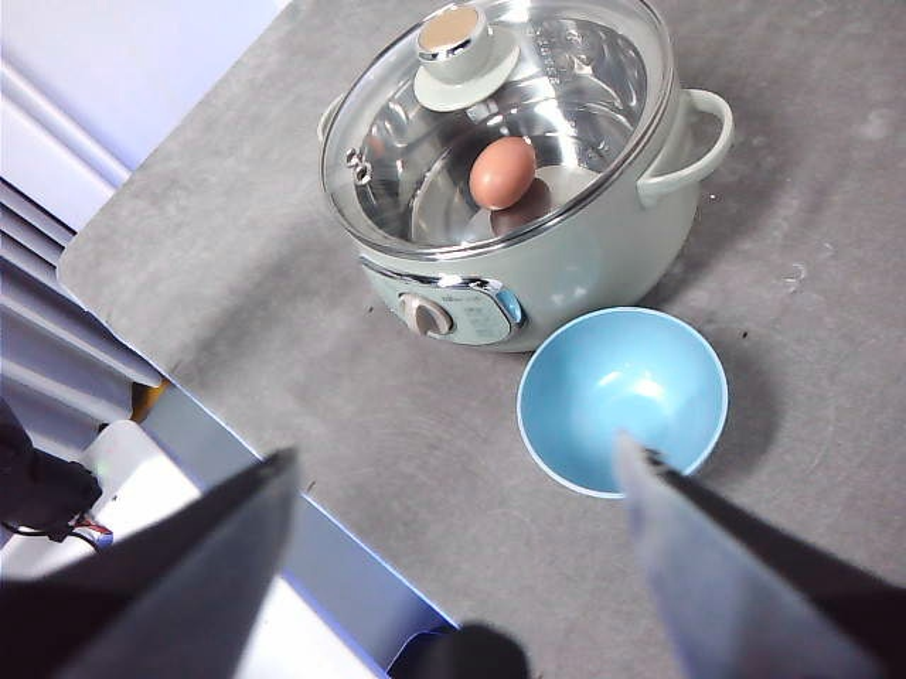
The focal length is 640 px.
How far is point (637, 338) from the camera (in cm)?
40.2
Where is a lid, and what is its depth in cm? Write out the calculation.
Pixel: (571, 77)
Endpoints: (322, 157), (669, 88)
Apparent size = √((669 − 322)² + (157 − 88)²) = 354 px
Real size ≈ 23.0 cm
Distance = focal length × real size ÷ apparent size = 640 × 23.0 ÷ 354 = 41.6 cm
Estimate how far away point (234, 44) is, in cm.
138.9
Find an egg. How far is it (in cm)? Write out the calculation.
Pixel: (501, 176)
Endpoints: (501, 139), (501, 208)
Apparent size = 208 − 139 = 69 px
Real size ≈ 5.0 cm
Distance = focal length × real size ÷ apparent size = 640 × 5.0 ÷ 69 = 46.4 cm
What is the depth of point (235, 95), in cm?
82.3
